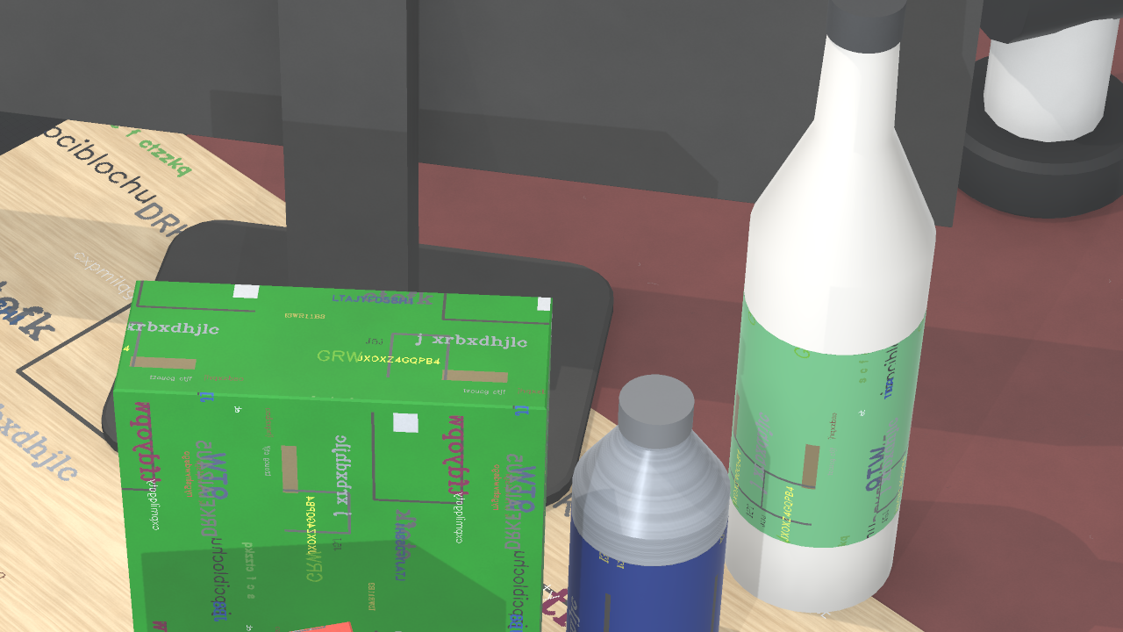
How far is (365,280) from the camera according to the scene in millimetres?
1430

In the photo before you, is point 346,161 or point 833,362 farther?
point 346,161

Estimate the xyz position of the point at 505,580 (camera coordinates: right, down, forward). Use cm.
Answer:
(-2.2, 10.3, 124.0)

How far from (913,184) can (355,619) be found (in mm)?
282

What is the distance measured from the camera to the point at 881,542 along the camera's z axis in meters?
1.380

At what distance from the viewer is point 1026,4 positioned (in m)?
1.518

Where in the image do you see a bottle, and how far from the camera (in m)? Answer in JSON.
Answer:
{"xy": [648, 520], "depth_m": 1.272}

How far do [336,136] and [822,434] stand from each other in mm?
248

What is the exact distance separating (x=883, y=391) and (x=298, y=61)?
0.285 metres

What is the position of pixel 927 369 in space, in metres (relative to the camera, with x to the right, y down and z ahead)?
(0.174, 0.025, 1.517)

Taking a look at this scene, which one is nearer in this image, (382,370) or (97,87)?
(382,370)

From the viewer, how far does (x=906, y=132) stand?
1362mm

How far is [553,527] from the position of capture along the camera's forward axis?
1.427 meters

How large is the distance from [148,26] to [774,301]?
309 millimetres

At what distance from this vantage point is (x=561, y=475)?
1439 millimetres

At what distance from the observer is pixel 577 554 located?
1.304 m

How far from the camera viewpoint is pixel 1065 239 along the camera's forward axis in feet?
5.231

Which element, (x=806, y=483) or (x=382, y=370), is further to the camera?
(x=806, y=483)
